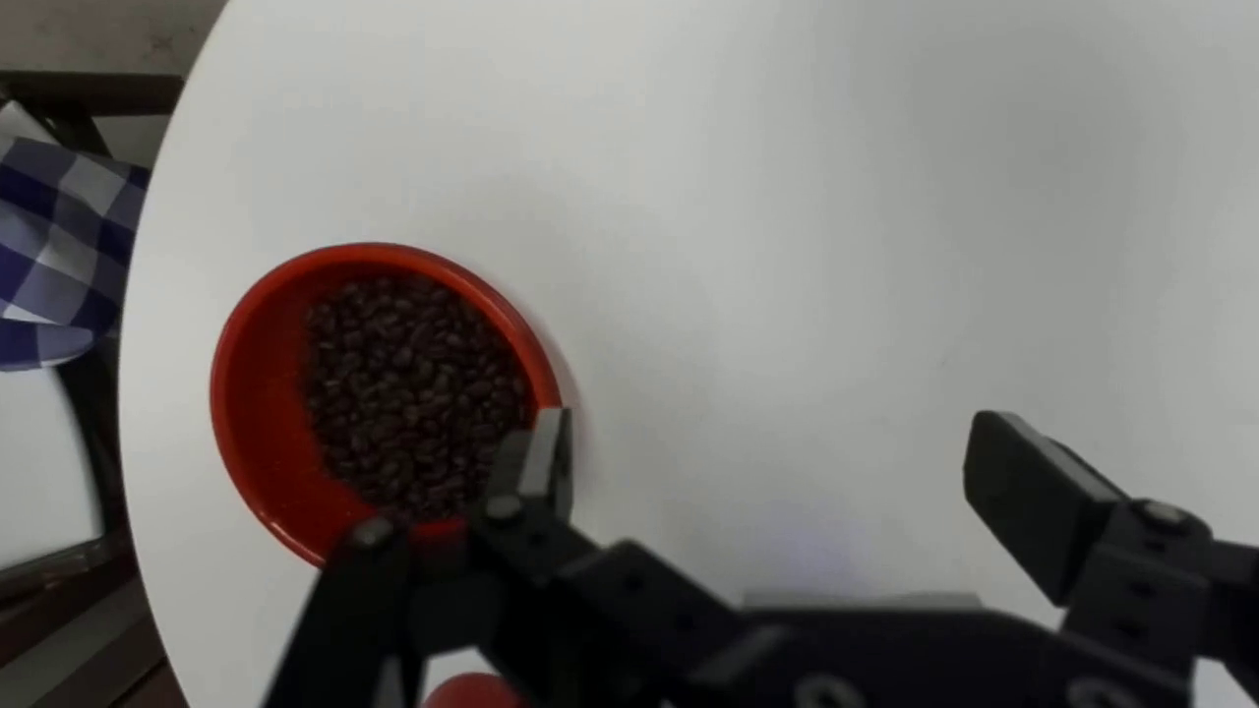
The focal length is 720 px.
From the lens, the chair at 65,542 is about 75.5 centimetres away.
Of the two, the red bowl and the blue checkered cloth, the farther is the blue checkered cloth.
